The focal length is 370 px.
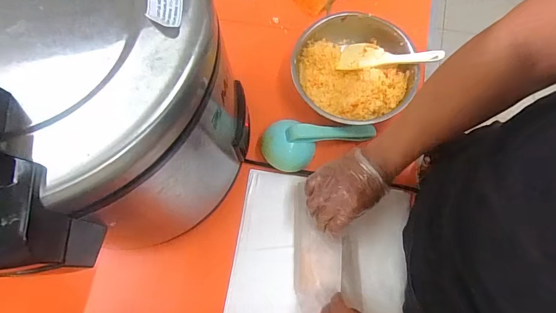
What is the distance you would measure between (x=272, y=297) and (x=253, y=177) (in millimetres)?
202

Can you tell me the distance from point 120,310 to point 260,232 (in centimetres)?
25.8

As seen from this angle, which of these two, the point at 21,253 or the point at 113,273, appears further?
the point at 113,273

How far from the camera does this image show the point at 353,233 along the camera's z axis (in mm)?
608

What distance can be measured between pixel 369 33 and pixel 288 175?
318 millimetres

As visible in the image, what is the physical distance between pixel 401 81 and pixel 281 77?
236 millimetres

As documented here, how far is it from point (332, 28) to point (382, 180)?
0.321m

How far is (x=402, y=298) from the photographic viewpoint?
0.573 meters

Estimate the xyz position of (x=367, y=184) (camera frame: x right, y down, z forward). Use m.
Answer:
(0.131, 0.041, 0.536)

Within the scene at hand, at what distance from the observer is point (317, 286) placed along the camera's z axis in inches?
21.74

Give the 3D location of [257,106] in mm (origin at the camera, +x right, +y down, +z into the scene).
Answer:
(-43, -101, 745)

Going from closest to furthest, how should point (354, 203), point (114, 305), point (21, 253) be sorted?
1. point (21, 253)
2. point (354, 203)
3. point (114, 305)

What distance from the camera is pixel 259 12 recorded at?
76.3 centimetres

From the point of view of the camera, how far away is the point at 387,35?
2.280ft

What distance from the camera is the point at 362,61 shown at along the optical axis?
2.227 ft

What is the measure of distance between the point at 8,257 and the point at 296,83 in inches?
19.48

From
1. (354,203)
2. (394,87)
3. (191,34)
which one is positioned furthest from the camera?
(394,87)

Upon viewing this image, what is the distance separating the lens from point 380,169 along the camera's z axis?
54.7 cm

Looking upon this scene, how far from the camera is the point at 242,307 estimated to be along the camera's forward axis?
1.915 feet

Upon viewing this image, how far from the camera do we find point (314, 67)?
2.256 ft

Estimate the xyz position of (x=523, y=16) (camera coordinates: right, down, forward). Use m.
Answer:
(0.239, -0.136, 0.355)

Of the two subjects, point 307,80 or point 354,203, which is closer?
point 354,203

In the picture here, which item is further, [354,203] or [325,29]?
[325,29]
